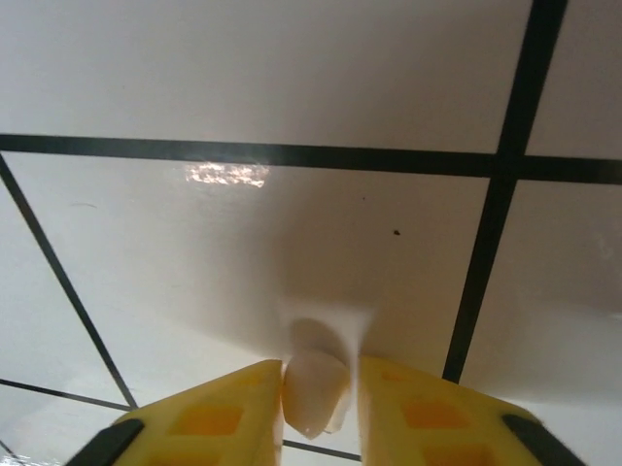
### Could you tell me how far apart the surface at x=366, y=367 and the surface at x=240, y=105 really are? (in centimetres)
~5.9 cm

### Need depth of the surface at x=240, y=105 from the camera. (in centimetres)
~6.2 cm

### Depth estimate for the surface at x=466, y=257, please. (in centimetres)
~6.9 cm

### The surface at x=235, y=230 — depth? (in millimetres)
~77 mm

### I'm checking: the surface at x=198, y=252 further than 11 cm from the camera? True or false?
False

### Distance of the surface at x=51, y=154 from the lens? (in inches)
~3.0 in

